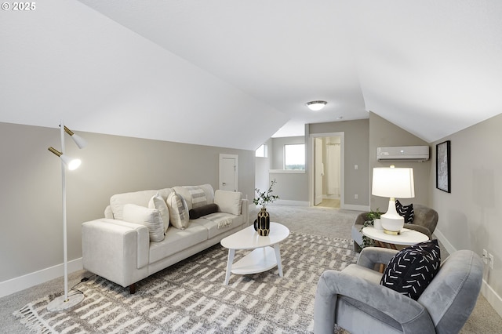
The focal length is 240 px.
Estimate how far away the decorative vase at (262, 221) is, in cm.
277.3
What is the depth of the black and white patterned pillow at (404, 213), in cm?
306.6
